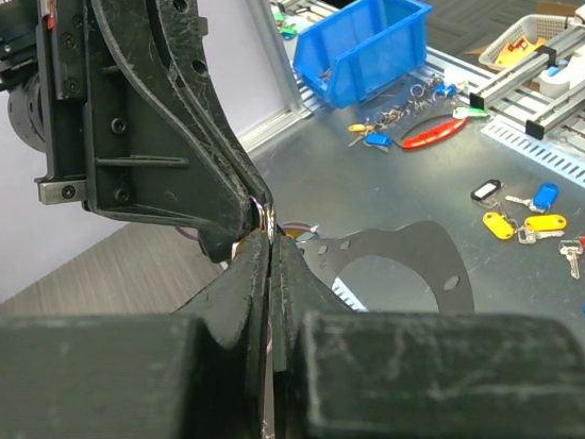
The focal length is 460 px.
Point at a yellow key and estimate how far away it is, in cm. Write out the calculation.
Location: (496, 221)
Edges: (486, 213), (511, 237)
Apparent span = √((511 − 486)² + (237 − 213)²) = 35 px
Actual span ≈ 4.6 cm
Depth = focal length × actual span ÷ apparent span = 460 × 4.6 ÷ 35 = 60.5 cm
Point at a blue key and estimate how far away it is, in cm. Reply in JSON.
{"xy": [546, 195], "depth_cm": 62.2}
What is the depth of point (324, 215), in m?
0.729
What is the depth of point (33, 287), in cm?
83.3
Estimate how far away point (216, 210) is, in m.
0.165
